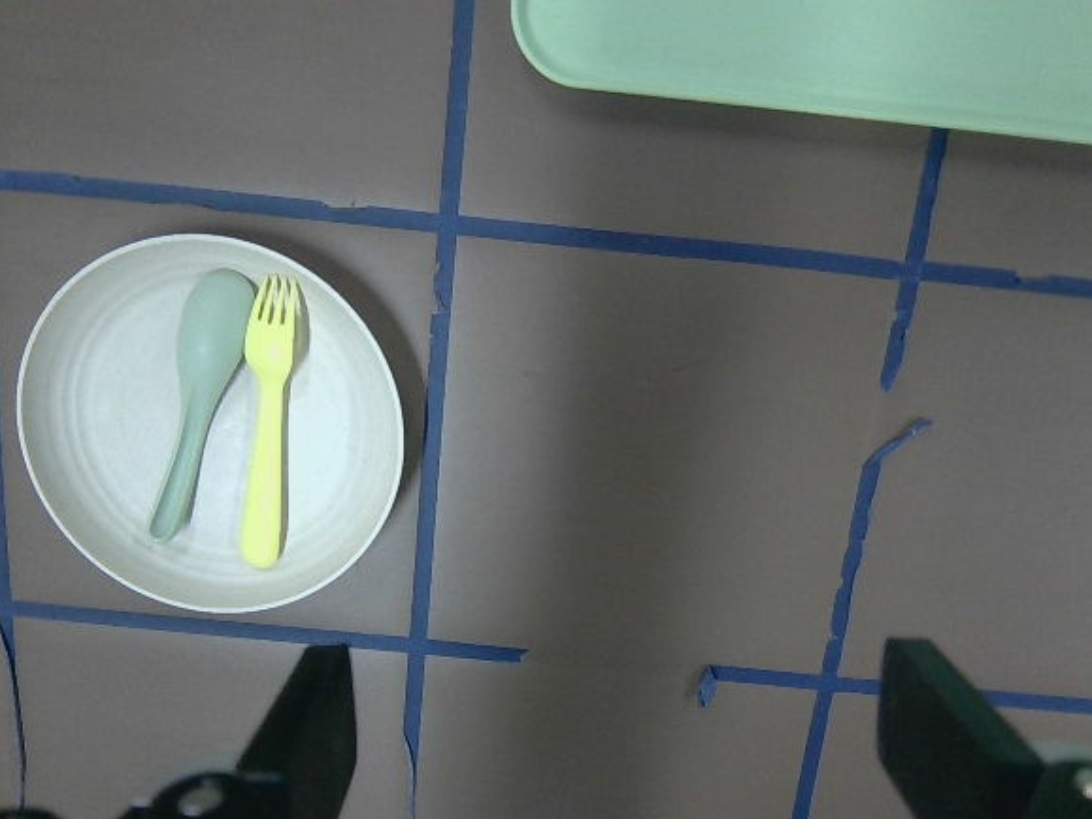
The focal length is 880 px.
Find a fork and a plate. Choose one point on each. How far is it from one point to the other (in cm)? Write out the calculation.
Fork: at (268, 444), depth ≈ 46.1 cm
Plate: at (104, 434), depth ≈ 47.5 cm
Difference in the image plane ≈ 9.3 cm
Depth difference = 47.5 − 46.1 = 1.4 cm
Straight-line distance = √(difference in the image plane² + depth difference²) = √(9.3² + 1.4²) = 9.4 cm
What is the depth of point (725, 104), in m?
0.43
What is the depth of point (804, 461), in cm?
47.7
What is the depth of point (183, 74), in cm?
42.8
